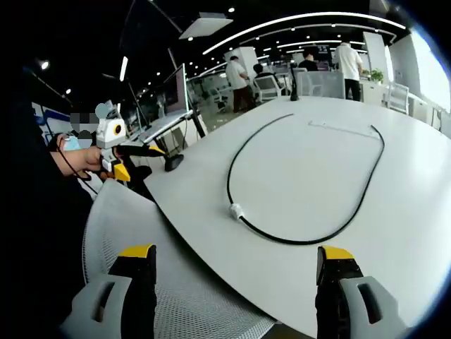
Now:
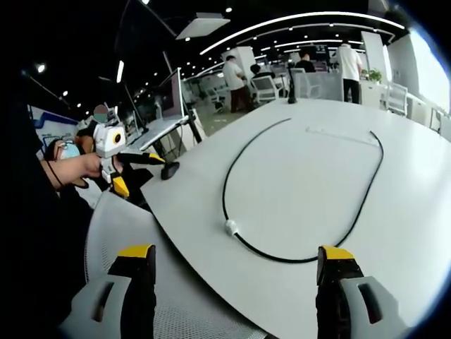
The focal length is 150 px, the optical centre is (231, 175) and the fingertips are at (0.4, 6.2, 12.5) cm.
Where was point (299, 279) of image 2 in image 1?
[305, 264]
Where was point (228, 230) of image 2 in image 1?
[233, 214]
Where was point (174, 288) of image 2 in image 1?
[176, 275]
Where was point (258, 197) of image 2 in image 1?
[262, 183]
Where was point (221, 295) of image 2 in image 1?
[226, 281]
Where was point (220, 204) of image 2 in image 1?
[224, 191]
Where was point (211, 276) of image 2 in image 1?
[215, 262]
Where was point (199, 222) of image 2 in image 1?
[203, 209]
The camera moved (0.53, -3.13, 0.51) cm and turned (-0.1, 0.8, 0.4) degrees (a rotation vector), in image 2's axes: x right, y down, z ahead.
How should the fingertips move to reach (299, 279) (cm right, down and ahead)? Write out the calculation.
Same point in image 1: (305, 264)
Lens distortion: too large to triangulate
Depth by eye: about 16.8 cm
Right of the camera: about 10.2 cm
Down from the camera: about 15.6 cm
From the fingertips = (right, down, depth) - fingertips = (10.2, 15.6, 16.8) - (0.4, 6.2, 12.5) = (9.8, 9.4, 4.3) cm
Is that point where the fingertips would close? no
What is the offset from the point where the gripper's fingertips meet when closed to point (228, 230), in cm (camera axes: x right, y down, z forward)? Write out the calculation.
Same point in image 1: (233, 214)
Lens distortion: too large to triangulate
Depth by eye: about 27.3 cm
Right of the camera: about -0.5 cm
Down from the camera: about 10.6 cm
From the fingertips = (right, down, depth) - fingertips = (-0.5, 10.6, 27.3) - (0.4, 6.2, 12.5) = (-0.9, 4.4, 14.8) cm
Is that point where the fingertips would close? no
